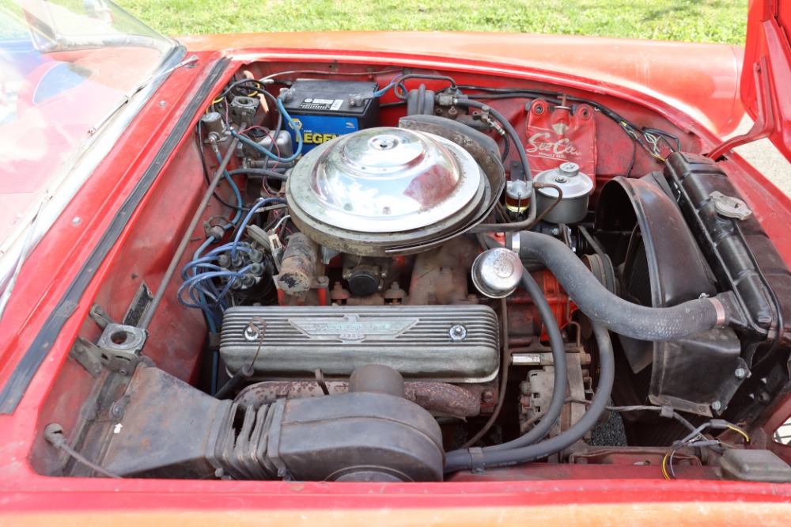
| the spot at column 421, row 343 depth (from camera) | 125 cm |
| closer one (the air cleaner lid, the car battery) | the air cleaner lid |
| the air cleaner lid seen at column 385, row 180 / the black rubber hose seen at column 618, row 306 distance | 47 cm |
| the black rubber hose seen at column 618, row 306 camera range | 126 cm |
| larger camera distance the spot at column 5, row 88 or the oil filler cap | the spot at column 5, row 88 |
